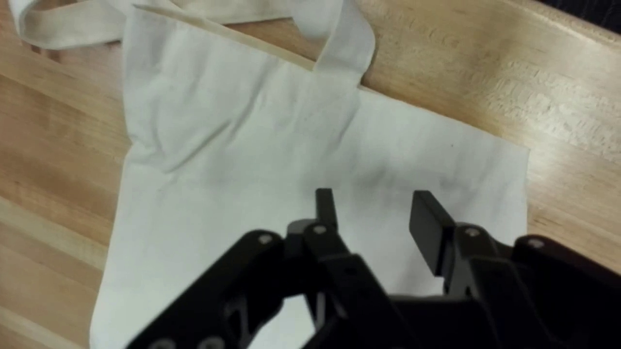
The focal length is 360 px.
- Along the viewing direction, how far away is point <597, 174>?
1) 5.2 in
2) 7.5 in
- 2
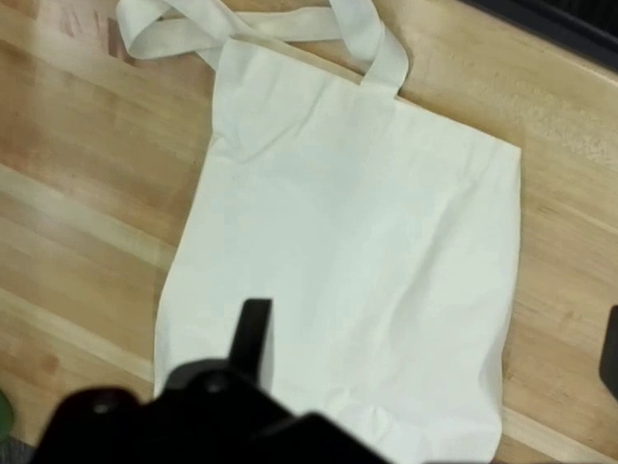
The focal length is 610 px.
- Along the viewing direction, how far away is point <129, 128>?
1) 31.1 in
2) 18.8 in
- 2
